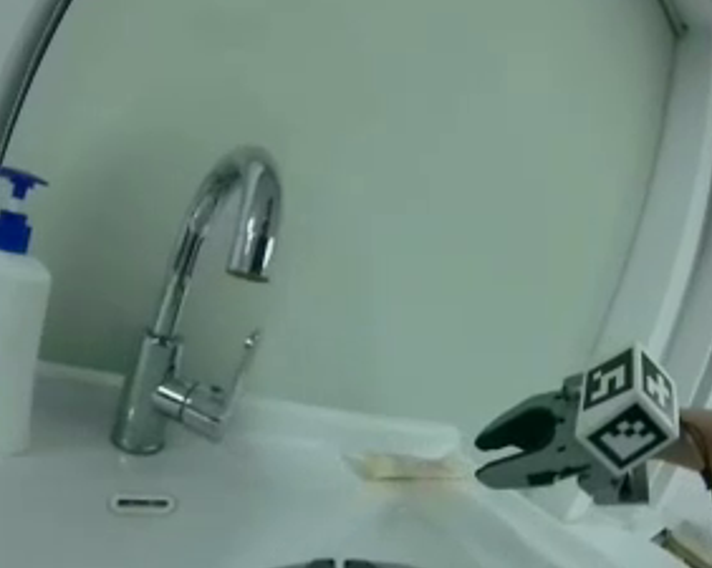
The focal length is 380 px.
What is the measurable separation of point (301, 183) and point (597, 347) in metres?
1.13

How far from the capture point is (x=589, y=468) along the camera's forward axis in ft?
0.98

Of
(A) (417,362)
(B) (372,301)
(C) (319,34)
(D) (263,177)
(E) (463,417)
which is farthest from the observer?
(E) (463,417)

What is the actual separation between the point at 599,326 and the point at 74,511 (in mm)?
1399

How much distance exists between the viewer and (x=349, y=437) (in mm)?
478

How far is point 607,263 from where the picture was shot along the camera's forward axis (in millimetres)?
1099

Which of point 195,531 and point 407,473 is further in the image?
point 407,473

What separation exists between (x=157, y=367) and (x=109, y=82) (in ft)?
1.18

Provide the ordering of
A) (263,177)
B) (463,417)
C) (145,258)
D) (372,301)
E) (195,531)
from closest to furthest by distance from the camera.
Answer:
(263,177) → (195,531) → (145,258) → (372,301) → (463,417)

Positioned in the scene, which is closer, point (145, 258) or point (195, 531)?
point (195, 531)

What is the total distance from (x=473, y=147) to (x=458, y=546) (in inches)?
26.16

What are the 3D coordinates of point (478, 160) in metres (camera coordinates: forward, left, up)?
(0.724, -0.231, 0.241)

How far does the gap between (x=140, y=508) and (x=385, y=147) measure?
0.58 meters

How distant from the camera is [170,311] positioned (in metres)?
0.28

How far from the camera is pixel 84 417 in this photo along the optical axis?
10.92 inches

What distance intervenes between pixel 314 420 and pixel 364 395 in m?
0.23

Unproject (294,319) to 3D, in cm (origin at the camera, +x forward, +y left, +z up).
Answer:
(57.4, 9.4, -5.2)

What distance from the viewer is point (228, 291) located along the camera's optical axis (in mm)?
515

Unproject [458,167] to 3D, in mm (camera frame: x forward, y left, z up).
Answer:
(699, -185, 216)

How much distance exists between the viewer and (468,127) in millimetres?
699

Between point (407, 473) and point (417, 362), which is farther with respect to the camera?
point (417, 362)

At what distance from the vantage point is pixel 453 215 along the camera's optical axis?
0.71 meters

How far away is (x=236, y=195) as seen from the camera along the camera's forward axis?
27.0cm
